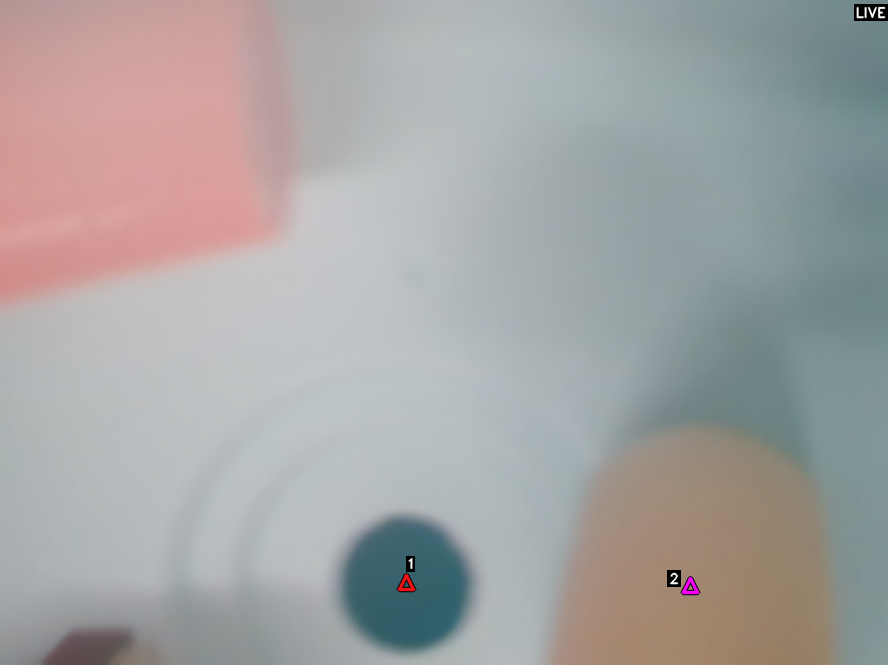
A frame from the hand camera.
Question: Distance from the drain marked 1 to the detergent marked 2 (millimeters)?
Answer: about 64 millimeters

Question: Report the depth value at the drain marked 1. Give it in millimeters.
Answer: about 213 millimeters

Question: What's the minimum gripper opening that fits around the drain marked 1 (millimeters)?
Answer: about 17 millimeters

